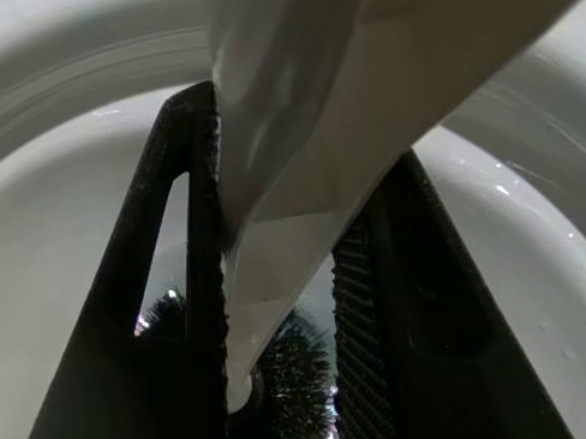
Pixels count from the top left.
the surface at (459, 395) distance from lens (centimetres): 8.0
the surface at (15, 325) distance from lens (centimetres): 28.5
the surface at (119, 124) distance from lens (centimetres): 25.8
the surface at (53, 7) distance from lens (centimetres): 19.7
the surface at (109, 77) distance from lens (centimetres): 23.7
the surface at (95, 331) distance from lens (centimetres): 8.2
